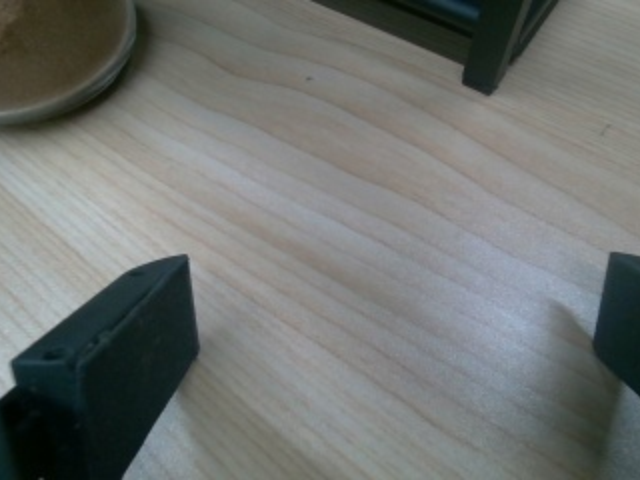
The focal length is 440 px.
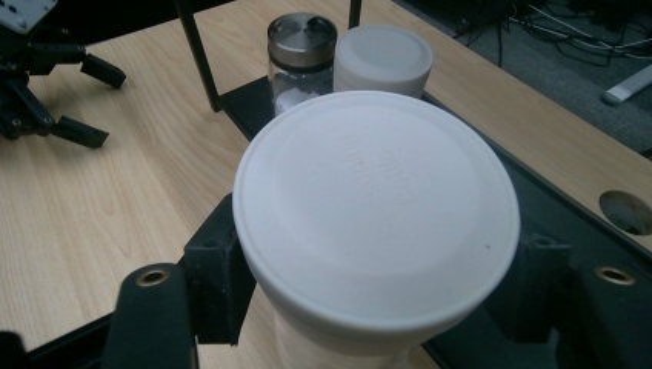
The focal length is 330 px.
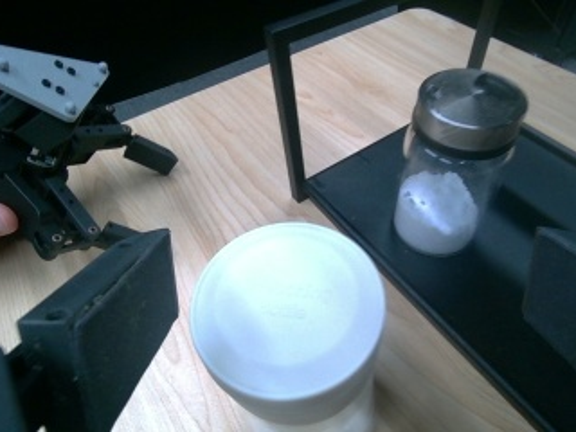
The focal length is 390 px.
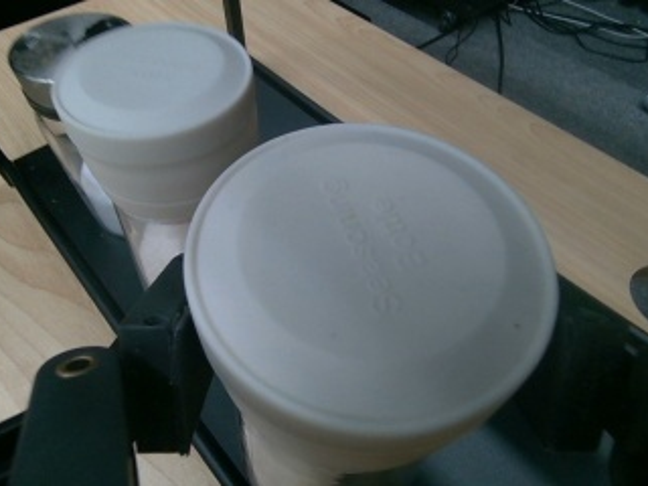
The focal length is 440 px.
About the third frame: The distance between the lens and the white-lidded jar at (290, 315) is 10.6 centimeters.
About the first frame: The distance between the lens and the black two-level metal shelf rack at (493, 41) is 14.8 centimeters.
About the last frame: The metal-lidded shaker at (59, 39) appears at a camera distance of 18.2 centimeters.
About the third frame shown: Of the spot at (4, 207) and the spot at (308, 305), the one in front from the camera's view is the spot at (308, 305).
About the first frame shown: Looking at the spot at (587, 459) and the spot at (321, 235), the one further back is the spot at (321, 235).
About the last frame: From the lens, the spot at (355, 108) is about 35.0 centimeters away.
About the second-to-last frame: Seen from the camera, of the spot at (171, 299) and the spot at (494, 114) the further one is the spot at (494, 114).
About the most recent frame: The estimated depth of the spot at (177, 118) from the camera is 11.2 centimeters.
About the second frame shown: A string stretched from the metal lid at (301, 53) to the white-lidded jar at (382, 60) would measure 8.0 centimeters.
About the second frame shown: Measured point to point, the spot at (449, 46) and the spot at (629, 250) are 31.8 centimeters apart.
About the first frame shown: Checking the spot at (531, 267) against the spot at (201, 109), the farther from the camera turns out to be the spot at (201, 109).
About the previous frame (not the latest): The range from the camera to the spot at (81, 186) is 35.3 centimeters.
